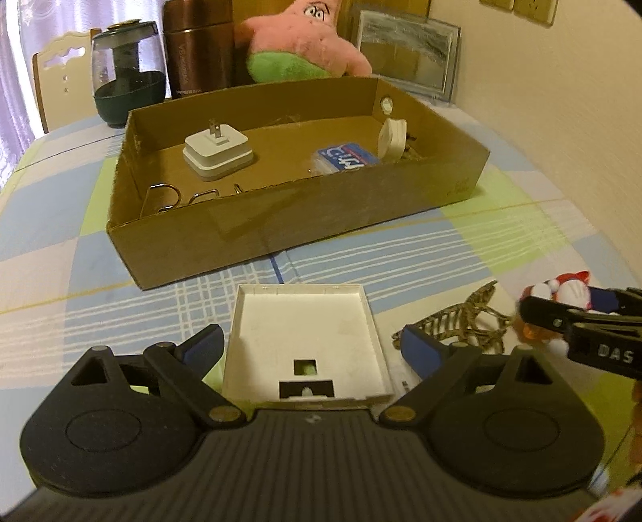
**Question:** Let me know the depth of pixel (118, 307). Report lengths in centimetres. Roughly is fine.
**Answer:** 18 cm

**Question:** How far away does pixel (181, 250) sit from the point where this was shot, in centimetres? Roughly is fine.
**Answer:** 18 cm

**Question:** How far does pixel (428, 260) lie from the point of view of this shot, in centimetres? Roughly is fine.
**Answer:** 24 cm

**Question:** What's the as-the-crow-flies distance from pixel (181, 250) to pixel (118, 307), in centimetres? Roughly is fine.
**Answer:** 7 cm

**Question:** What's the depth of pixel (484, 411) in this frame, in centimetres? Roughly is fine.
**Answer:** 5 cm

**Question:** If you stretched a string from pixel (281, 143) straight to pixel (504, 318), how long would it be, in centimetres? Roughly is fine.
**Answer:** 29 cm

